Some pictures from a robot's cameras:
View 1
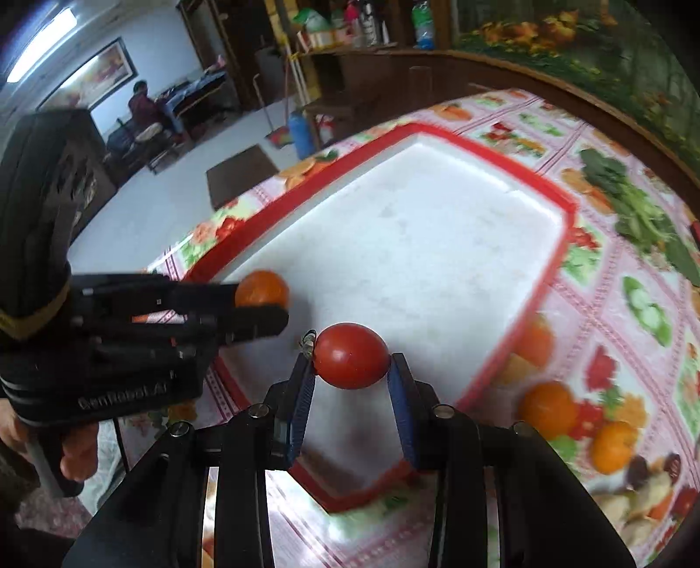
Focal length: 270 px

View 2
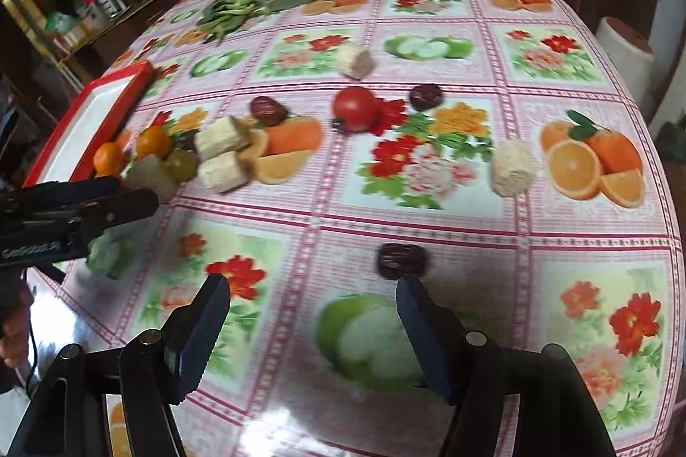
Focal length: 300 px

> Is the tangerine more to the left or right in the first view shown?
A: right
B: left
A
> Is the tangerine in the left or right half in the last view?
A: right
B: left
B
